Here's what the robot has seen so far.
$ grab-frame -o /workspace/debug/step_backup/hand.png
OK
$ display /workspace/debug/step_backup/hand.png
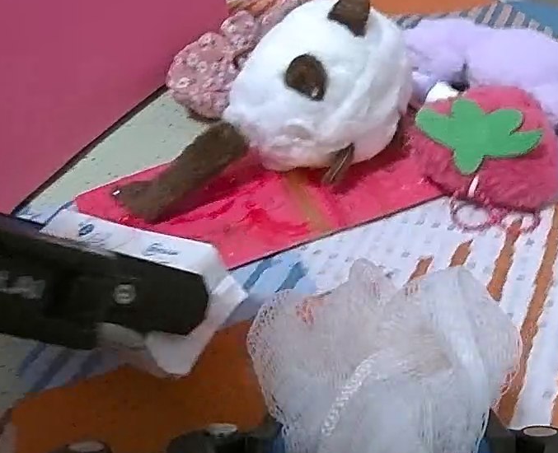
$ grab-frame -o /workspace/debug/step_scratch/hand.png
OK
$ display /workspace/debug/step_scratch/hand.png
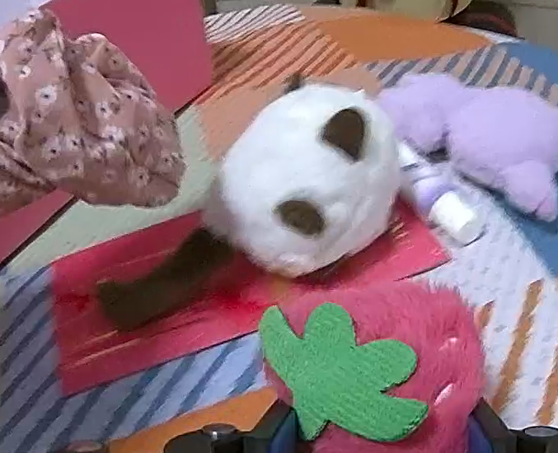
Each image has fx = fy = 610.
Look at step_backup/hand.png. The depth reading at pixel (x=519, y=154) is 23 centimetres.
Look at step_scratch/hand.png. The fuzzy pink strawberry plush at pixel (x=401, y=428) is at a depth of 11 centimetres.
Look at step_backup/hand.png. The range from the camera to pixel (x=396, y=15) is 44 centimetres.
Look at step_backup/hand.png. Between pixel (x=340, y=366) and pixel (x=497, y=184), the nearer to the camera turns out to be pixel (x=340, y=366).
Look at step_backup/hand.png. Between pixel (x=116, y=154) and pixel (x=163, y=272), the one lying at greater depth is pixel (x=116, y=154).
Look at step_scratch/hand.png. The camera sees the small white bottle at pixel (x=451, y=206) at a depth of 27 centimetres.
